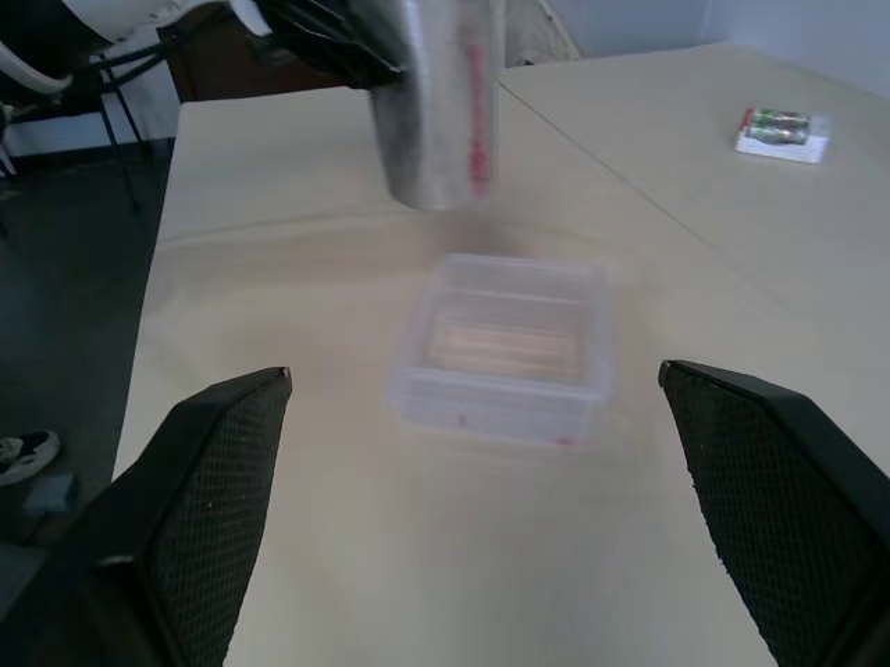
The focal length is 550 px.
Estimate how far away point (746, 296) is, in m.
0.36
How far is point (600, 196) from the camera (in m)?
0.47
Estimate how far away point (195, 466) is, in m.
0.06
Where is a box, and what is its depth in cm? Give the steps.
Position in the image: (505, 360)
Opposite edges: (406, 336), (611, 361)
Size in pixels = √((611 - 406)² + (361 - 336)²) = 207 px
Real size ≈ 11.5 cm
Depth = focal length × real size / size in pixels = 550 × 11.5 / 207 = 30.6 cm
